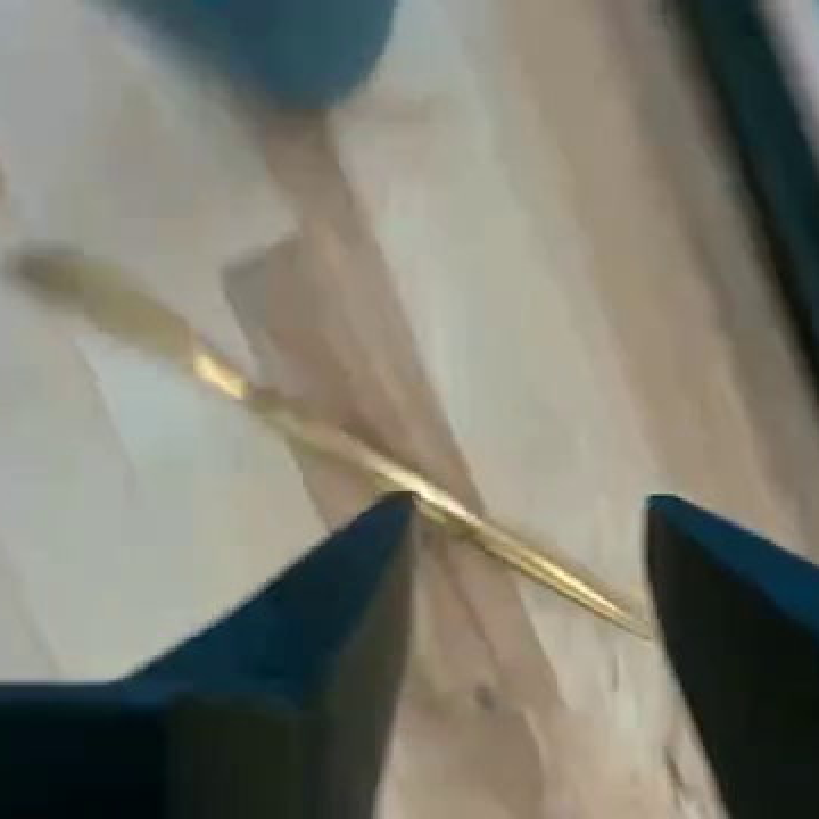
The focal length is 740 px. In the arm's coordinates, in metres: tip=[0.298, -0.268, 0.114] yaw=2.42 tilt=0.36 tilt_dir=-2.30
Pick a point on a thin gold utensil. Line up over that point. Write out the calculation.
Thin gold utensil: at (326, 442)
Where the gripper would land: (518, 470)
Error right in the image ≈ -0.058 m
Error up in the image ≈ 0.009 m
Image right, in the arm's axes = (cos(yaw), sin(yaw)) = (cos(2.42), sin(2.42)) = (-0.751, 0.661)
Image up, in the arm's axes = (-sin(yaw), cos(yaw)) = (-0.661, -0.751)
Move = error right × image right + error up × image up = -0.058 × (-0.751, 0.661) + 0.009 × (-0.661, -0.751) = (0.038, -0.045) m
Goal = tip + move = (0.298, -0.268) + (0.038, -0.045) = (0.336, -0.313) m
Distance to move = √(0.038² + (-0.045)²) = 0.059 m
Lined up before the move (within 0.02 m)? 0.059 ≥ 0.02, so no
